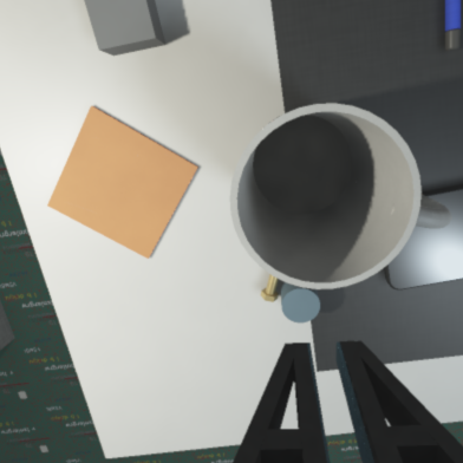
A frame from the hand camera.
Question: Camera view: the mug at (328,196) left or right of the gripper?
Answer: Right.

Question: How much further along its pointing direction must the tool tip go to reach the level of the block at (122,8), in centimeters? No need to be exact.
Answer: 17 cm.

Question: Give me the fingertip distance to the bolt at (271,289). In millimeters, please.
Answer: 192 mm.

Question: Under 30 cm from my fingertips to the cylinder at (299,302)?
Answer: Yes.

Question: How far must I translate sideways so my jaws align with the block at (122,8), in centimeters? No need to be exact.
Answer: Left by 10 cm.

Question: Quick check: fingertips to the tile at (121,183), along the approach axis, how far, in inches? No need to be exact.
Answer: 7 in.

